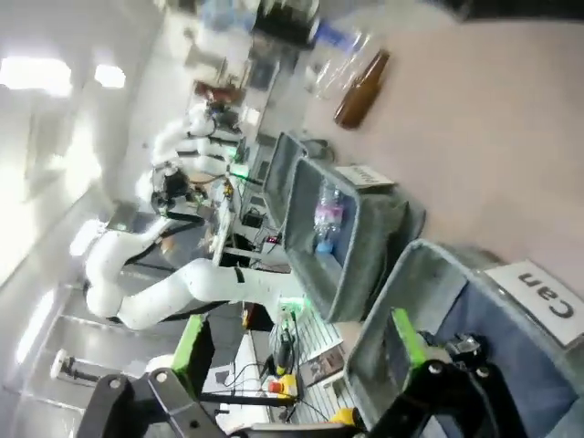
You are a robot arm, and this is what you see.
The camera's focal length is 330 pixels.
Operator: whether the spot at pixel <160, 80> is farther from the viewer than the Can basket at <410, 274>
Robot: Yep.
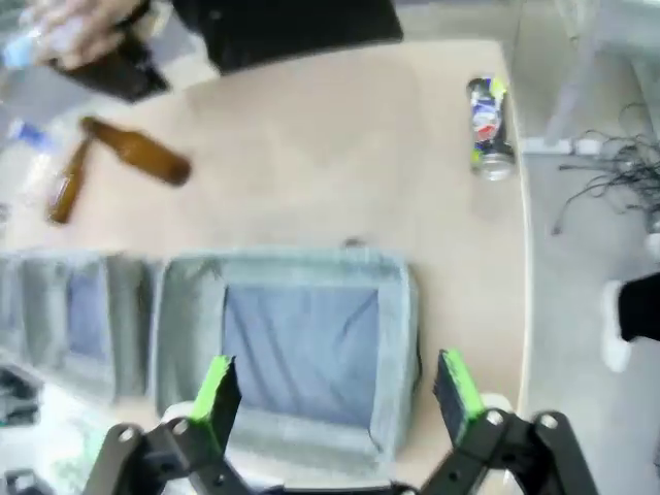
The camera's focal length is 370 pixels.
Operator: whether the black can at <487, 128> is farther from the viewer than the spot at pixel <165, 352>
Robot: Nope.
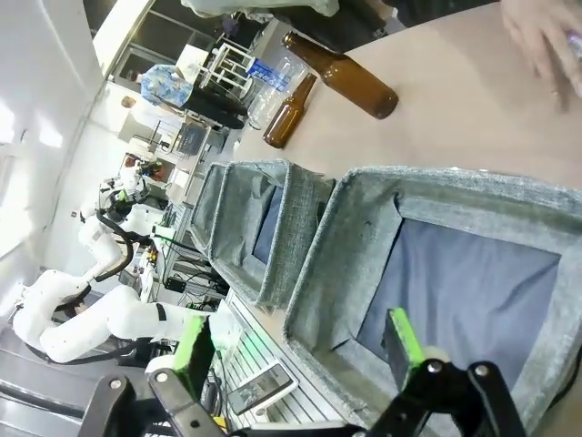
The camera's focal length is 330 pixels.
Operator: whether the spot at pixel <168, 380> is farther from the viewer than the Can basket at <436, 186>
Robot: Nope.
